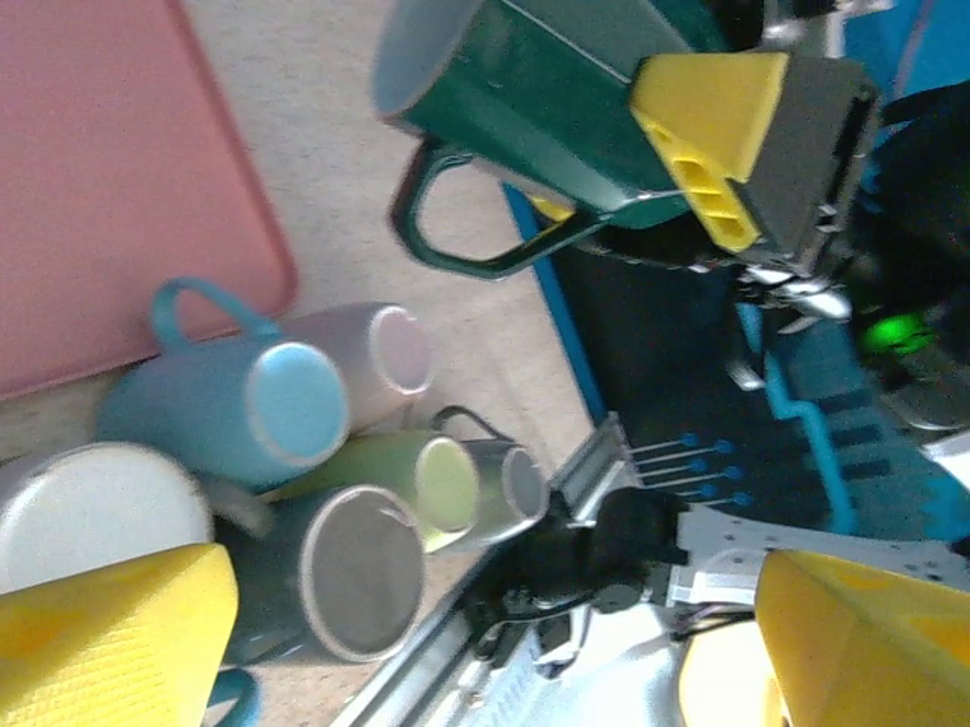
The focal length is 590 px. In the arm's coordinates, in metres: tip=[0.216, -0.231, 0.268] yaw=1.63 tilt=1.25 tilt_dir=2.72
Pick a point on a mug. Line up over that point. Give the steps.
Mug: pixel (561, 91)
Where the gripper would land: left of the picture
Offset right in the picture ~ 0.015 m
Offset up in the picture ~ 0.129 m
Picture right, in the arm's axes = (cos(yaw), sin(yaw)) = (cos(1.63), sin(1.63)) = (-0.059, 0.998)
Picture up, in the arm's axes = (-sin(yaw), cos(yaw)) = (-0.998, -0.059)
Move = offset right * picture right + offset up * picture up = 0.015 * (-0.059, 0.998) + 0.129 * (-0.998, -0.059) = (-0.130, 0.007) m
New position = tip + move = (0.216, -0.231) + (-0.130, 0.007) = (0.086, -0.224) m
Length of the move = sqrt((-0.130)**2 + 0.007**2) = 0.130 m
Lined up to begin with (within 0.02 m)? 0.130 >= 0.02, so no
